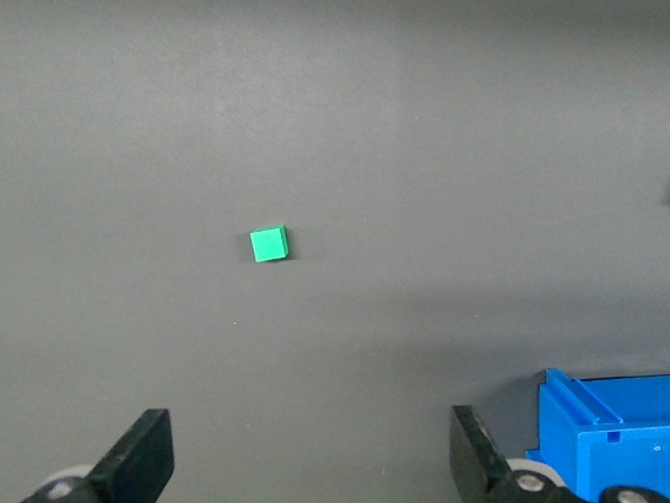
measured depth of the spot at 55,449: 0.655 m.
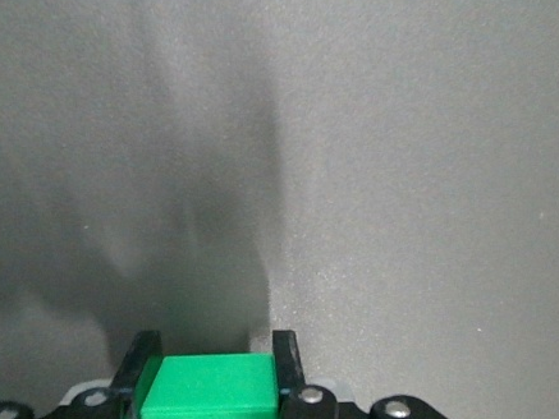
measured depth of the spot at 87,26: 0.136 m.
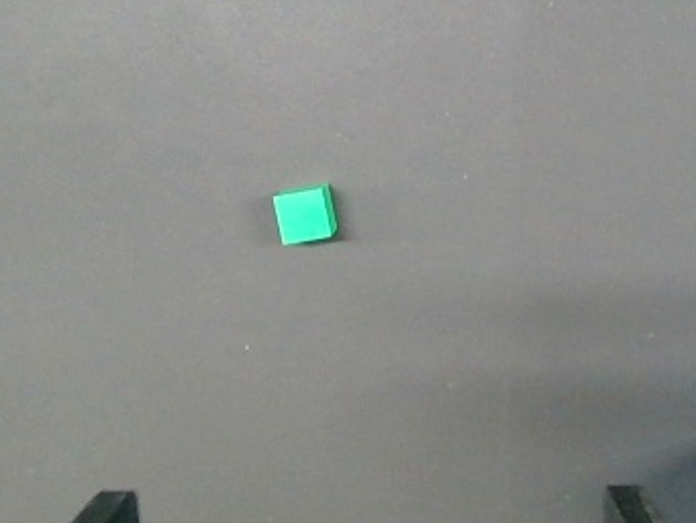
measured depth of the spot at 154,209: 0.608 m.
